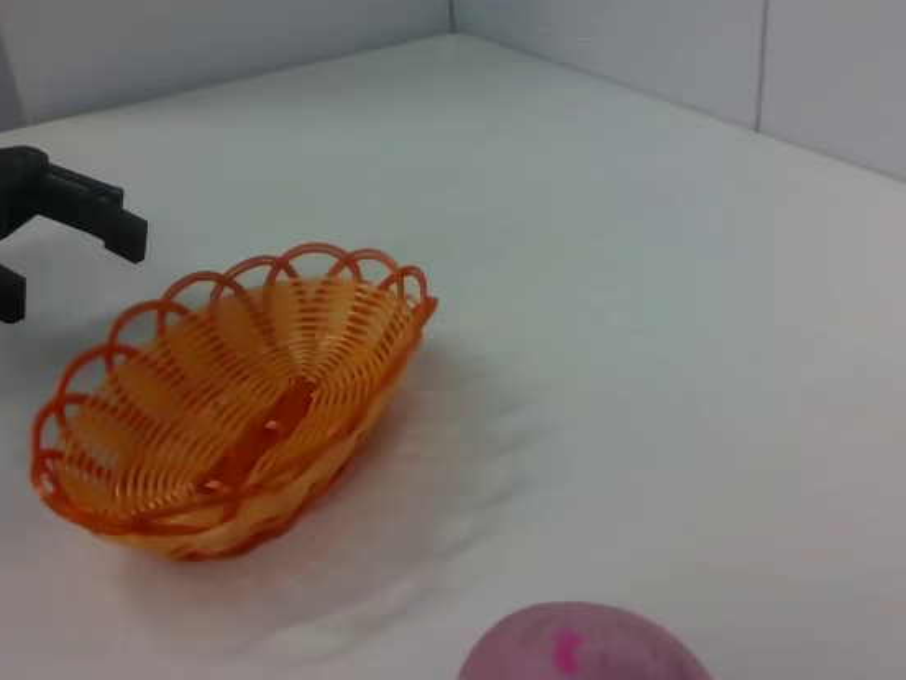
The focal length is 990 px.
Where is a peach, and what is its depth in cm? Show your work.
Pixel: (586, 649)
Edges: (478, 640), (680, 640)
Apparent size = 680 − 478 = 202 px
True size ≈ 4.8 cm
Depth = focal length × true size ÷ apparent size = 990 × 4.8 ÷ 202 = 23.5 cm
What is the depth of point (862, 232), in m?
0.48
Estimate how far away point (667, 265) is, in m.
0.47
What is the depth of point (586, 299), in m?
0.45
